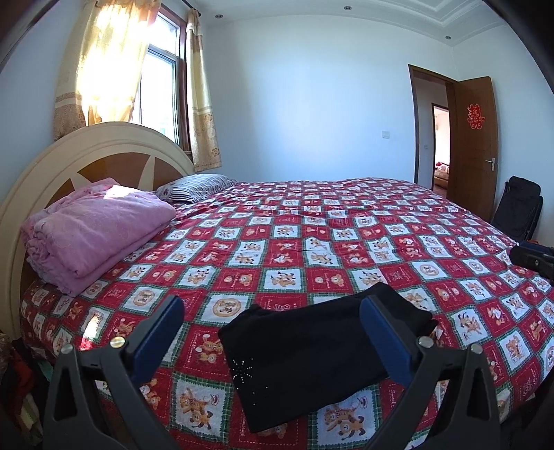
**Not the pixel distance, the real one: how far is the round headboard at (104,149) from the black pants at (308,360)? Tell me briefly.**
118.9 centimeters or so.

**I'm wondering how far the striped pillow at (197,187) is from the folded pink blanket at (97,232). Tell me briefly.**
About 83.8 centimeters, straight-line.

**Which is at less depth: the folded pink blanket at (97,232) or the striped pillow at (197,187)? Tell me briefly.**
The nearer one is the folded pink blanket.

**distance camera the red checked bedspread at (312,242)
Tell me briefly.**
Roughly 59.0 centimeters from the viewpoint.

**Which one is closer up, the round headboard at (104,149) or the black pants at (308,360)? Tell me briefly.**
The black pants is closer.

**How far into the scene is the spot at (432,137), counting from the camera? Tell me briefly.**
That's 311.5 centimeters.

